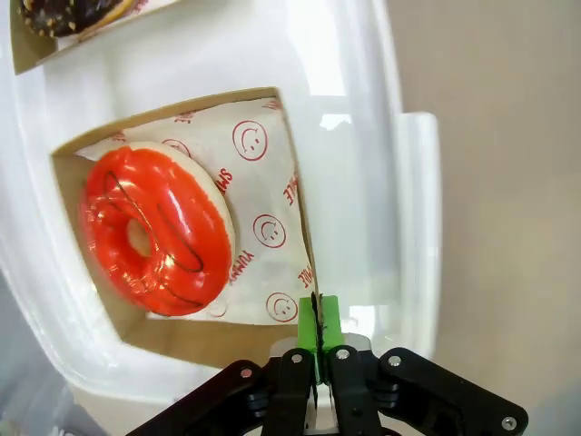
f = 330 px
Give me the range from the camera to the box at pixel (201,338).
20.3 cm.
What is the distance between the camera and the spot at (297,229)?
18.0 cm.
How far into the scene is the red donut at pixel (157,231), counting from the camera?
15.6 cm.
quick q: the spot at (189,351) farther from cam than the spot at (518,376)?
No.
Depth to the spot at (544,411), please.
26.4 cm.
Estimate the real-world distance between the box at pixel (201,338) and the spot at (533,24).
29.5 cm.
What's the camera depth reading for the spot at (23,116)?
16.6 cm.
